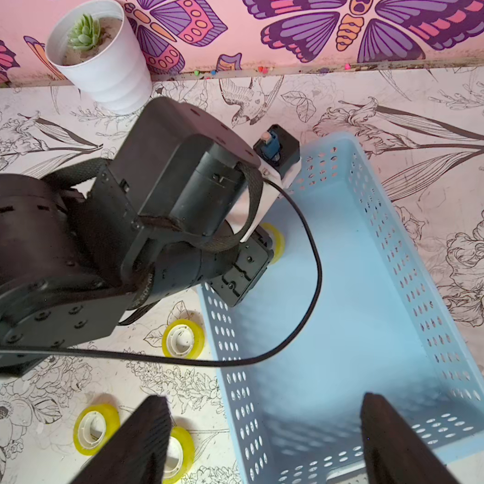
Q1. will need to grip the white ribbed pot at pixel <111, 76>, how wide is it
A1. 113 mm

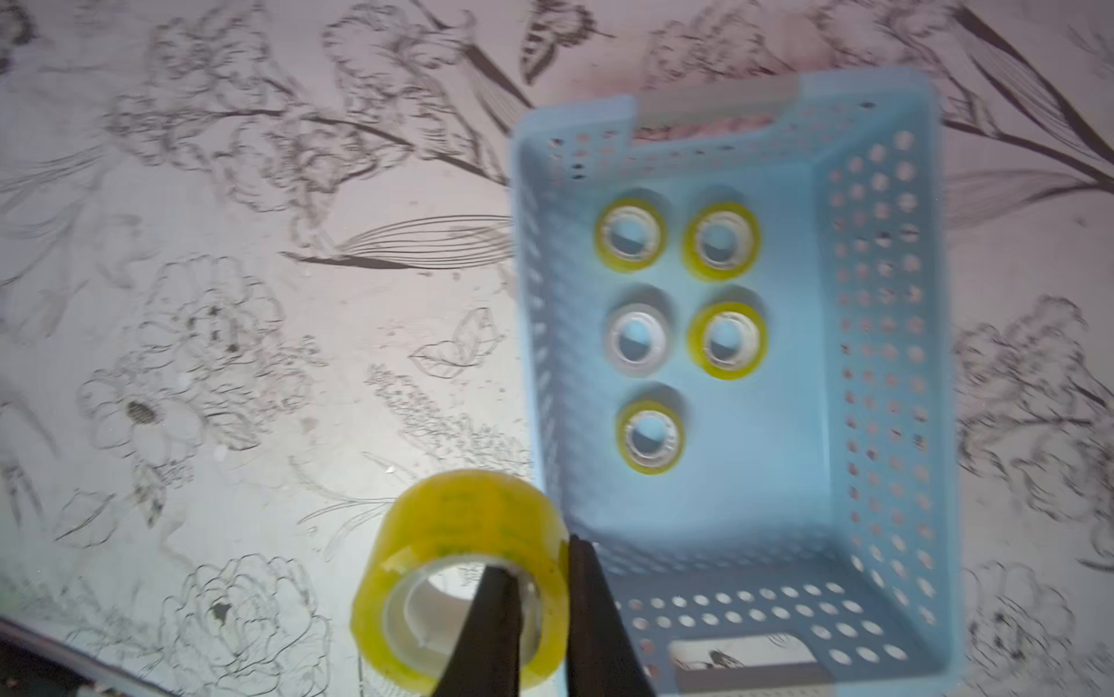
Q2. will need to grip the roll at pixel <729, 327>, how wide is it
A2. 51 mm

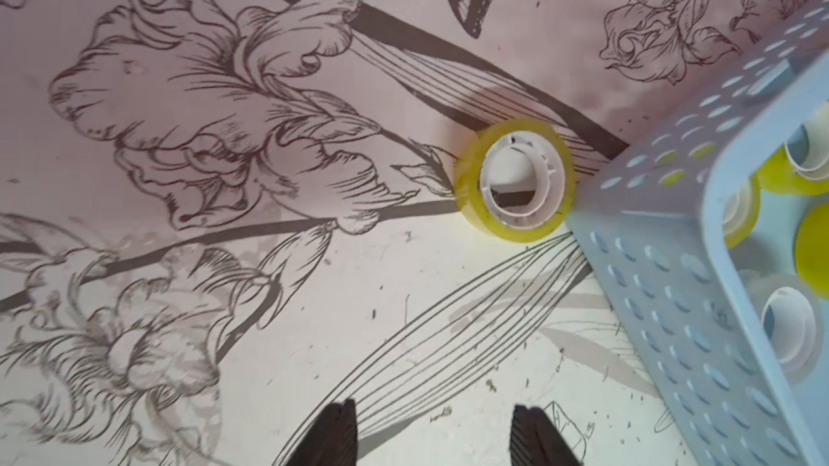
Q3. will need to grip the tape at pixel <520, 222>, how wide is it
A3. 46 mm

